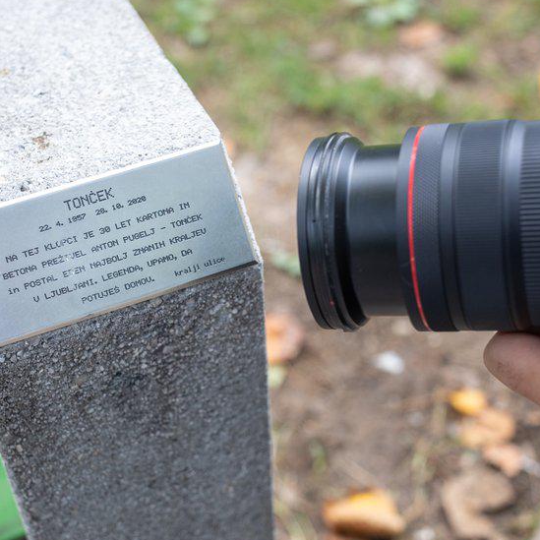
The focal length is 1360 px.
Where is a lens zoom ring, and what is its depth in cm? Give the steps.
Position in the image: (480, 225)
Opposite edges: (478, 122), (483, 330)
Span in the image = √((483 − 478)² + (330 − 122)²) = 208 px
Real span ≈ 8.1 cm
Distance from the camera = focal length × real span / span in the image = 1360 × 8.1 / 208 = 53.0 cm
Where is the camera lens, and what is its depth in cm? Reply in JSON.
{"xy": [510, 220], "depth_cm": 52.5}
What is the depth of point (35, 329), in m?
0.521
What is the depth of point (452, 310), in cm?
54.7
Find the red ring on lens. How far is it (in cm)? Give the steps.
Position in the image: (412, 225)
Opposite edges: (416, 131), (424, 327)
Span in the image = √((424 − 416)² + (327 − 131)²) = 196 px
Real span ≈ 7.8 cm
Distance from the camera = focal length × real span / span in the image = 1360 × 7.8 / 196 = 54.1 cm
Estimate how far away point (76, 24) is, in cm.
61.5
